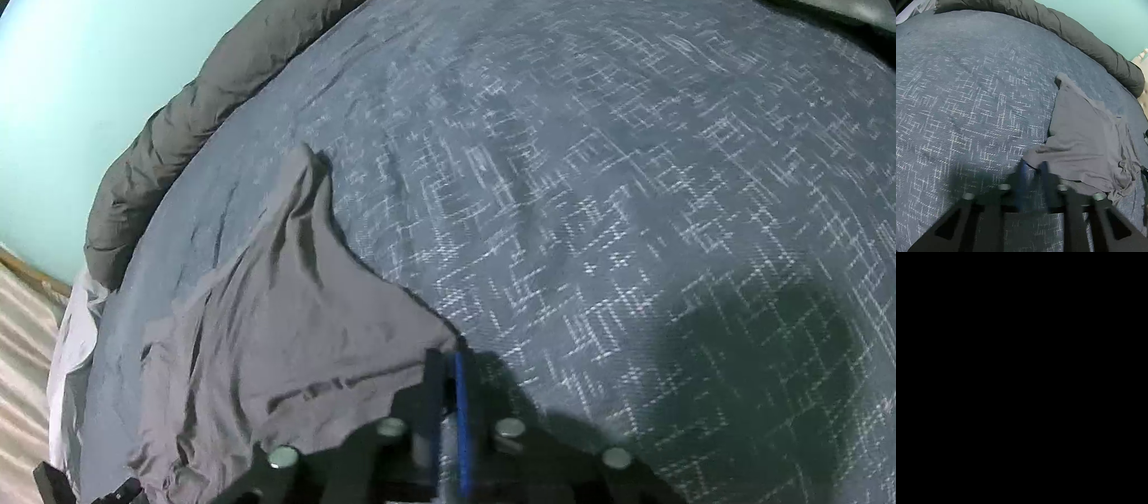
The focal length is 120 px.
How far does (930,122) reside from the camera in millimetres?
99

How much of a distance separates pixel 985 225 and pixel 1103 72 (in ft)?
2.73

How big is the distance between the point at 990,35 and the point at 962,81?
0.662 ft

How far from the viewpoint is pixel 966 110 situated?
12.3cm

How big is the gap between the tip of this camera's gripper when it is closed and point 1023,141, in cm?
2.6

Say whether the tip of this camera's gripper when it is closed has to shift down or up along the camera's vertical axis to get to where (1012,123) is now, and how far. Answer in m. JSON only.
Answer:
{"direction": "up", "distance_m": 0.044}

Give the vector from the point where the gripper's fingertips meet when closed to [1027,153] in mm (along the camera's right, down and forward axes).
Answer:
(-5, -10, 1)

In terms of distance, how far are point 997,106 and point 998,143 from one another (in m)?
0.05

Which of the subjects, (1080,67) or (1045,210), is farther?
(1080,67)

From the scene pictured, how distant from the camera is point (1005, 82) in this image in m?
0.17

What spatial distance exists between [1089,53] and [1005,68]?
0.72 meters

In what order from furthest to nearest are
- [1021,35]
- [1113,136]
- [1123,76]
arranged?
1. [1123,76]
2. [1021,35]
3. [1113,136]

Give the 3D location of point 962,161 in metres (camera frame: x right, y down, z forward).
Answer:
(-0.056, 0.033, 0.099)

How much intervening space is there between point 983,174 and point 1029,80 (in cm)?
15.9

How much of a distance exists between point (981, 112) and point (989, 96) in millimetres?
27

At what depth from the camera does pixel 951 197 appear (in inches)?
3.10

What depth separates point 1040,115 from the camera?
0.16 metres

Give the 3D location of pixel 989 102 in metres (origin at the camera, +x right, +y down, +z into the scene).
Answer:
(-0.040, -0.029, 0.140)

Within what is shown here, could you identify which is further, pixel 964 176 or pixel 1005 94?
pixel 1005 94

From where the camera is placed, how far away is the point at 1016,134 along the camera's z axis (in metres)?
0.13

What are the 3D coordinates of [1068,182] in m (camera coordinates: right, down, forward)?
(0.058, 0.072, 0.130)

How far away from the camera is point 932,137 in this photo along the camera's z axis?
3.71 inches

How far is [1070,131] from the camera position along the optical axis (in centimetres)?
16.6

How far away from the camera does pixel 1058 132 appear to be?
15.8 centimetres

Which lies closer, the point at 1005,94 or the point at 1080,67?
the point at 1005,94

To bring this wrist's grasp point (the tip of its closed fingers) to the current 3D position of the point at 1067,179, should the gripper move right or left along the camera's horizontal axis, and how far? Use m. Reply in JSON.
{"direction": "right", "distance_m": 0.046}

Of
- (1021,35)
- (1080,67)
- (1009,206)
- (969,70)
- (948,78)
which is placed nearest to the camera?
(1009,206)
